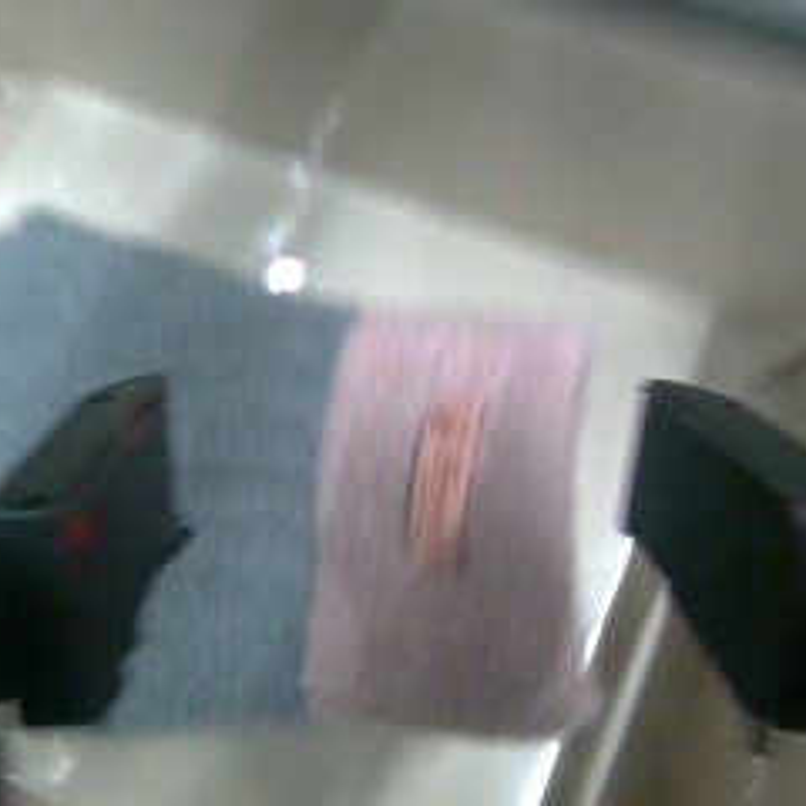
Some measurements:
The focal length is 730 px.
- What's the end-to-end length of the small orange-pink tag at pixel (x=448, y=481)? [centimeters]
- 3.2 centimeters.
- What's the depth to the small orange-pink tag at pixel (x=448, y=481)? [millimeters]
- 133 millimeters.
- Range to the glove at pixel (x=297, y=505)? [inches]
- 5.9 inches.
